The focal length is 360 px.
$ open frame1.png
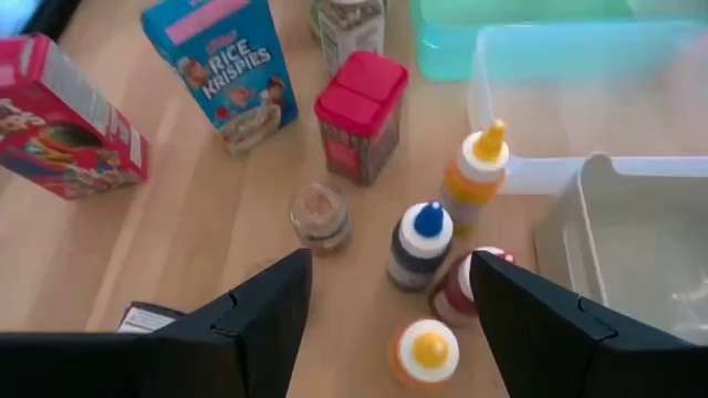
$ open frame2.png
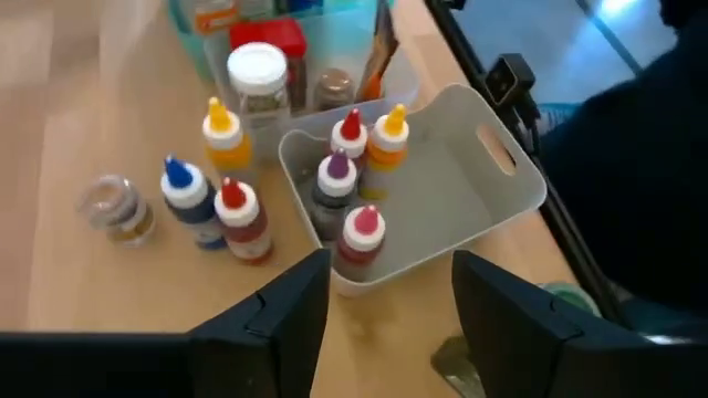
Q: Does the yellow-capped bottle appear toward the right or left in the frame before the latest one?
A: right
